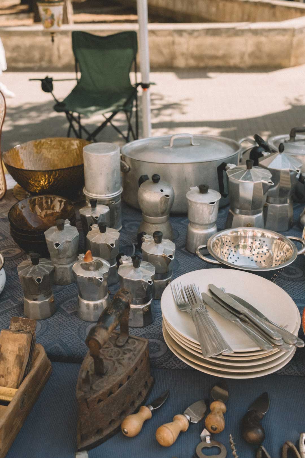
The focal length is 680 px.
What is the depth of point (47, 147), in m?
1.937
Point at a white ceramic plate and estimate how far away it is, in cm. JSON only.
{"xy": [236, 286], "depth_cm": 139.6}
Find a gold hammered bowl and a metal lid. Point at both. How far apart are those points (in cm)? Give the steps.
Gold hammered bowl: pixel (48, 165), depth ≈ 193.2 cm
Metal lid: pixel (180, 149), depth ≈ 178.6 cm
Offset in the image plane ≈ 37.1 cm
Depth offset = 193.2 - 178.6 = 14.6 cm
Distance = √(offset in the image plane² + depth offset²) = √(37.1² + 14.6²) = 39.9 cm
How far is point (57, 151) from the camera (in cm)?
194.4
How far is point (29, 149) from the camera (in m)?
1.916
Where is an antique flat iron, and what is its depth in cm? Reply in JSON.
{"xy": [110, 374], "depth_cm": 121.9}
